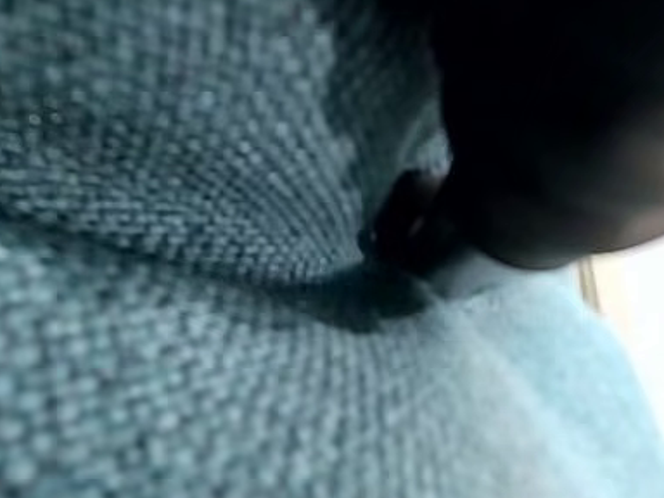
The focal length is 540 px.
How far off is the surface at (433, 443) from the surface at (71, 168)?
(a) 124 millimeters
(b) 58 millimeters
=> (b)
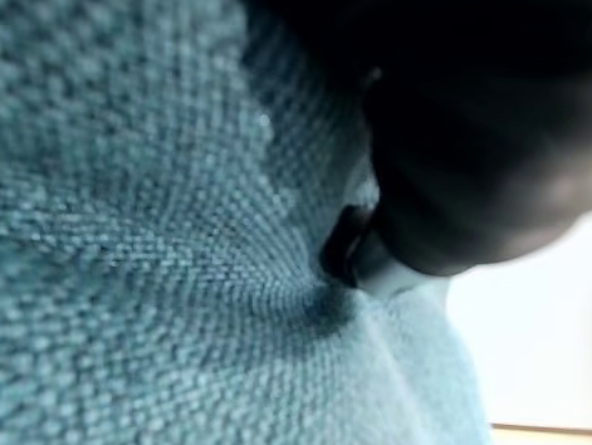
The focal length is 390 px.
How far off is the surface at (478, 249) from the surface at (11, 69)?
(a) 49 millimeters
(b) 71 millimeters
=> (b)
